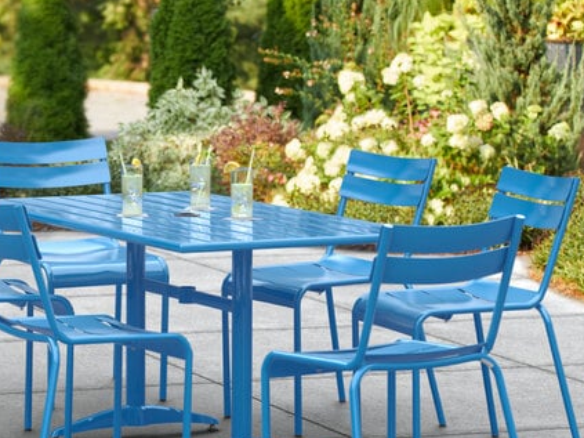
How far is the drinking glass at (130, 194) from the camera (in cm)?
948.6
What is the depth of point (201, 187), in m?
9.791
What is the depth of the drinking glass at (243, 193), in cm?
933.0
